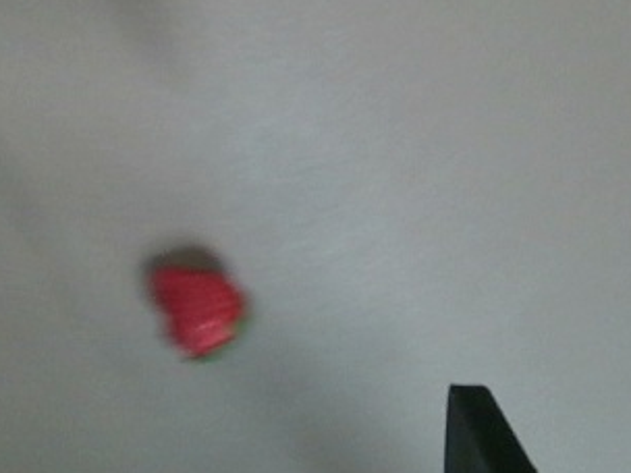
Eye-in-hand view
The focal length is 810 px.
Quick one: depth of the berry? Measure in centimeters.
27.8
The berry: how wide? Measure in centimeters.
2.8
